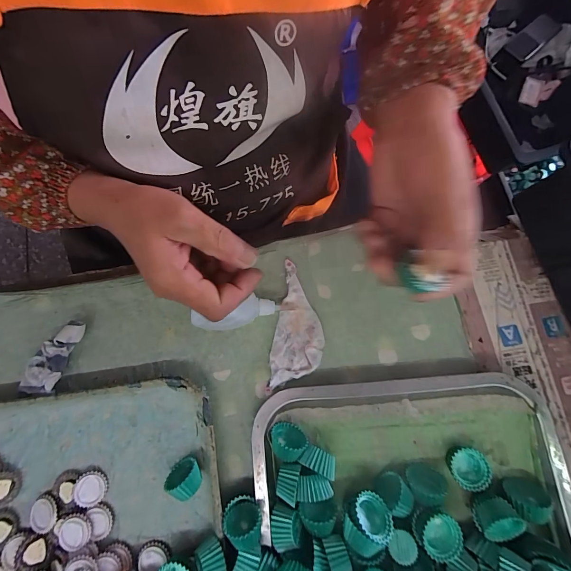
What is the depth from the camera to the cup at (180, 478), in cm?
27.7
